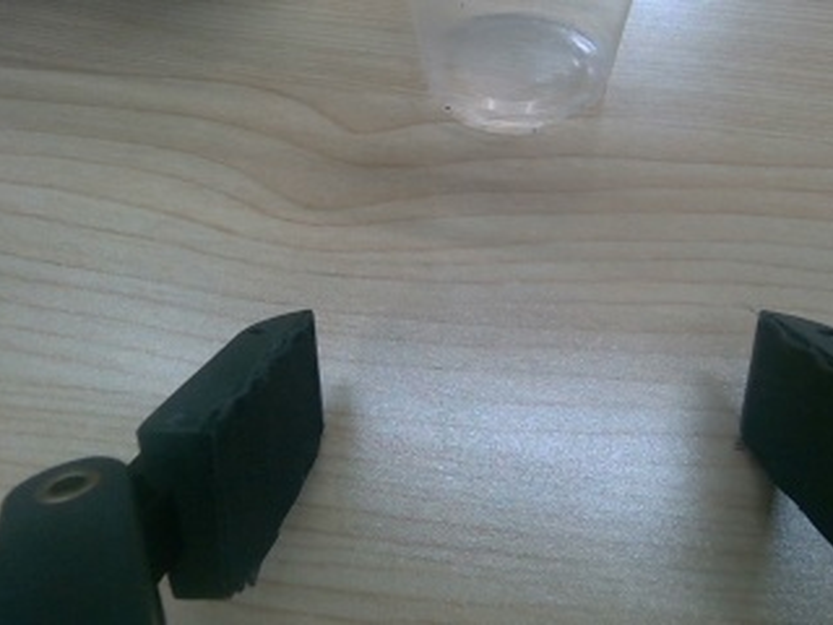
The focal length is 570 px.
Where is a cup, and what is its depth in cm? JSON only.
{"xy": [516, 55], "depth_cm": 15.2}
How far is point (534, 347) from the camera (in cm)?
11.3
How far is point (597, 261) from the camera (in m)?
0.122
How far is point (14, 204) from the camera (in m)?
0.131
